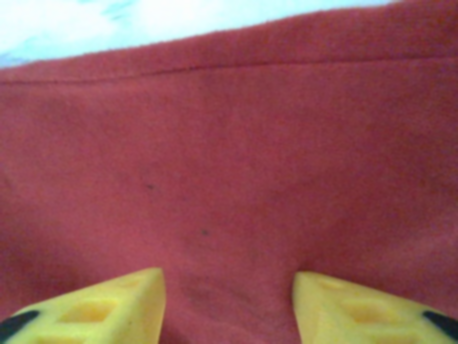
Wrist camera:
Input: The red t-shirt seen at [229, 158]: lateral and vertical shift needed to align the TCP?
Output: Jog 0.1 centimetres to the left and 4.2 centimetres up.
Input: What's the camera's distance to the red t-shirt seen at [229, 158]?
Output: Maybe 8.2 centimetres.
